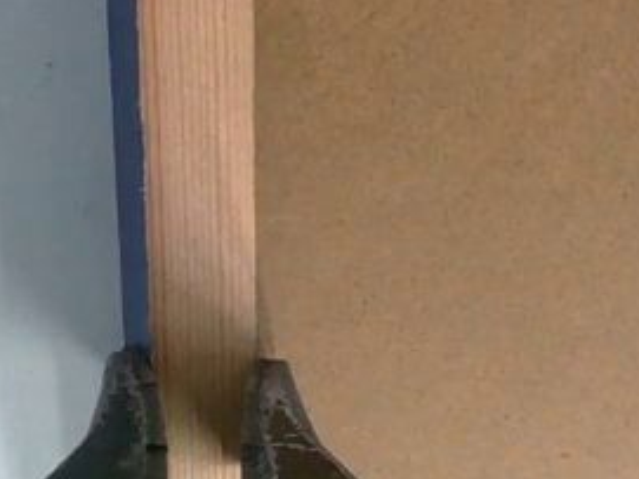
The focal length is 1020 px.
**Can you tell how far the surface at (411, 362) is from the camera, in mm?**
170 mm.

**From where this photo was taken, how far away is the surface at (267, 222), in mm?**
151 mm.

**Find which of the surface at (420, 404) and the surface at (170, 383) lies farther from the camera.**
The surface at (420, 404).

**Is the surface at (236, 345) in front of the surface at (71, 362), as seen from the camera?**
Yep.

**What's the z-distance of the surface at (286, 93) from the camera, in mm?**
146 mm.

